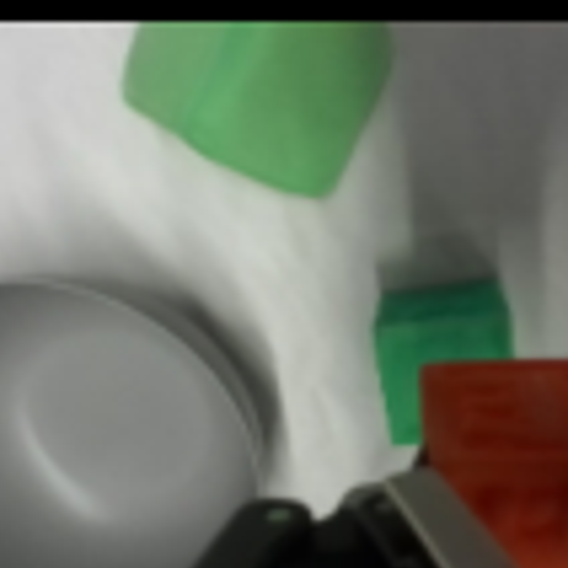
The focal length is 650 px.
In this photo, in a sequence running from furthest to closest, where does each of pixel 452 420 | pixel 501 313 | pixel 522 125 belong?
1. pixel 522 125
2. pixel 501 313
3. pixel 452 420

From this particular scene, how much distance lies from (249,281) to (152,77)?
9.5 cm

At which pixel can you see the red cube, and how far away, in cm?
(565, 479), 10.9 cm

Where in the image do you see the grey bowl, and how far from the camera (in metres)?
[50,442], 0.362 metres

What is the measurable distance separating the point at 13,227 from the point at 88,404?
0.303 ft

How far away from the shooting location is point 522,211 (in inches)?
11.29

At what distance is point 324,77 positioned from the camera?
266mm

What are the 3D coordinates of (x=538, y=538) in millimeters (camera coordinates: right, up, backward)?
(47, -48, -111)

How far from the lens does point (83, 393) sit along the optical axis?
0.35 m

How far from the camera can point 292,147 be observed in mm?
277

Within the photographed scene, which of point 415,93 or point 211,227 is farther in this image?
point 211,227

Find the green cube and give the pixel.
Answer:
(447, 350)

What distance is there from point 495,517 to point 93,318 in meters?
0.26

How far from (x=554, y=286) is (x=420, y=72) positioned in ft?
0.37

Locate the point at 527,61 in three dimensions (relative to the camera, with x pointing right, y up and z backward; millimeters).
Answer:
(103, 94, -274)

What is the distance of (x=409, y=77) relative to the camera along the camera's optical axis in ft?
0.94

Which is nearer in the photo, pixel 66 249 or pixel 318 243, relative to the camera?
pixel 318 243

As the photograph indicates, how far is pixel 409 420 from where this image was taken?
266 millimetres

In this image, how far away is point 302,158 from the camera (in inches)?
11.07

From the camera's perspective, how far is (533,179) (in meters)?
0.28
